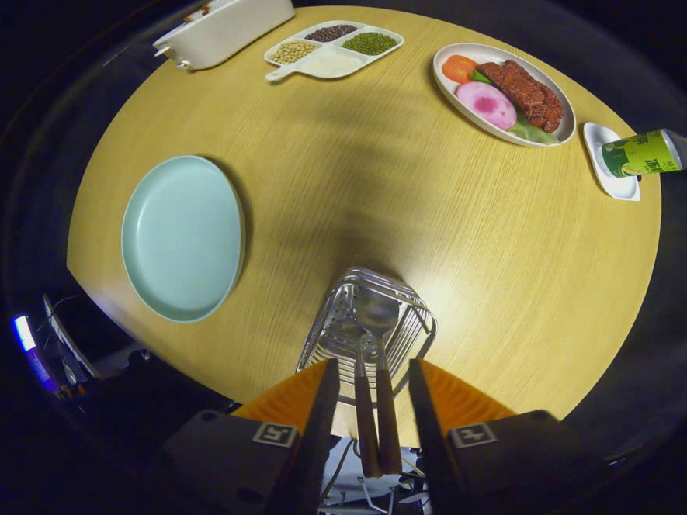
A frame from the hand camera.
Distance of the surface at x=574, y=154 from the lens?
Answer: Somewhere near 195 mm.
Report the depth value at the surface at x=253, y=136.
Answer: 255 mm from the camera.
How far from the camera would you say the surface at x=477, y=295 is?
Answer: The camera is 228 mm from the surface at x=477, y=295.
